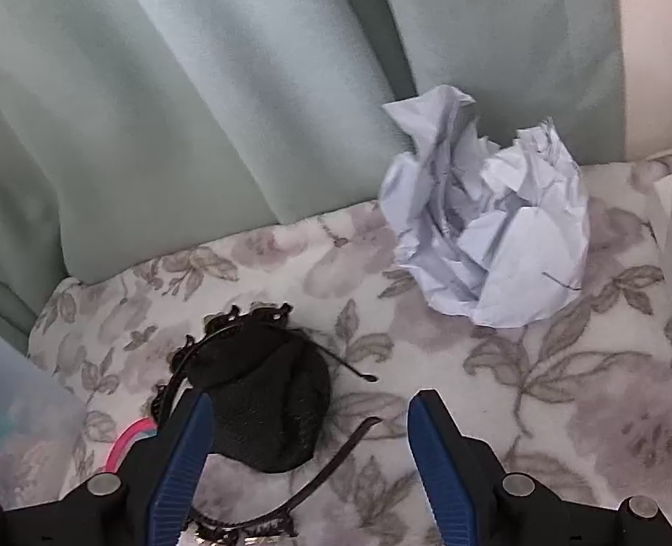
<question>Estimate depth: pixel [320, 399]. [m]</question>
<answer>About 0.208 m</answer>
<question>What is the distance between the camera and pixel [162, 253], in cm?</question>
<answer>About 37.8 cm</answer>
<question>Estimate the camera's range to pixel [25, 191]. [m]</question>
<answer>About 0.381 m</answer>
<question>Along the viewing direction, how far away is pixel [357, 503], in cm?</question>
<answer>About 18.5 cm</answer>
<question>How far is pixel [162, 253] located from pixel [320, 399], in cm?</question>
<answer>About 23.8 cm</answer>
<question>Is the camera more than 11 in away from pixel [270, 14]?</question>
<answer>No</answer>
